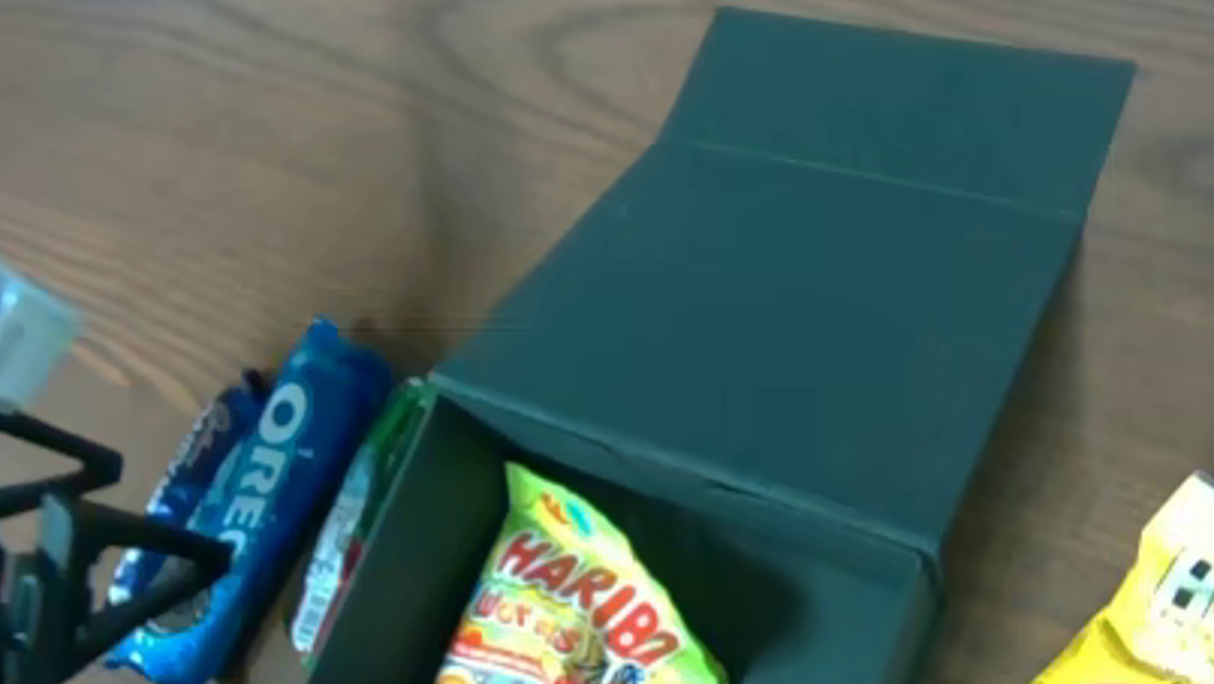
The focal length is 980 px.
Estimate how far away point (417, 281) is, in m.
0.492
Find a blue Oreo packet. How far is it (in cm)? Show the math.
Pixel: (278, 477)
Endpoints: (208, 492), (296, 545)
Apparent size = sqrt((296 - 208)^2 + (545 - 492)^2) = 103 px
Real size: about 4.6 cm
Depth = focal length * real size / apparent size = 980 * 4.6 / 103 = 43.8 cm
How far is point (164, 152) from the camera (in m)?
0.574
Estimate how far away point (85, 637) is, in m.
0.336
